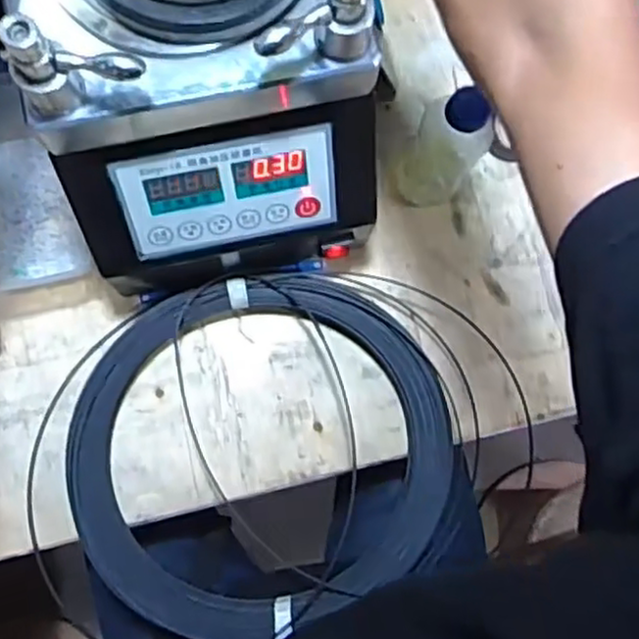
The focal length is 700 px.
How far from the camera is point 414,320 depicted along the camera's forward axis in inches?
25.34

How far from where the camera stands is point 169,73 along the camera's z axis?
423 mm

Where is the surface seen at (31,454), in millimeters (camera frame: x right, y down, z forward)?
(-251, 118, 613)

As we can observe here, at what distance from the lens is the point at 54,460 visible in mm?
616

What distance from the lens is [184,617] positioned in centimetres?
56.7

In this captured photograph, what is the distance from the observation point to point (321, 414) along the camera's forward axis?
2.086ft

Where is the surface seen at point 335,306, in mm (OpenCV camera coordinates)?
(14, -11, 609)

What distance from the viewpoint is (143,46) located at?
1.379 feet

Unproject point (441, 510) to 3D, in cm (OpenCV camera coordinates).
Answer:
(10.3, 16.1, 59.4)

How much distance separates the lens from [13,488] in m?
0.608

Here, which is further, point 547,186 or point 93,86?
point 93,86

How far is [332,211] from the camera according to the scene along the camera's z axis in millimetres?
537

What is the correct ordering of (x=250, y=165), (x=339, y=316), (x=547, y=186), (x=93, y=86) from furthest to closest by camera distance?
(x=339, y=316) → (x=250, y=165) → (x=93, y=86) → (x=547, y=186)

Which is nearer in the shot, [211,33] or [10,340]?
[211,33]

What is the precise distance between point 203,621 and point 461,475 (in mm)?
243

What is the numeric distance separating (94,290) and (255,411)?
18.2 cm

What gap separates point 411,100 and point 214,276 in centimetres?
25.1

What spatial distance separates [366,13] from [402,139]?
11.02 inches

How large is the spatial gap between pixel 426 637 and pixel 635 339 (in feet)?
0.575

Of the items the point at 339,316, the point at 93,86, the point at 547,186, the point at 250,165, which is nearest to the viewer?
the point at 547,186

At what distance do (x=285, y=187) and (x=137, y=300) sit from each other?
20.7 centimetres

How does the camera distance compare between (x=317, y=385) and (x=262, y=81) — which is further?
(x=317, y=385)

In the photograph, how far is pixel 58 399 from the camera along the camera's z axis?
619mm
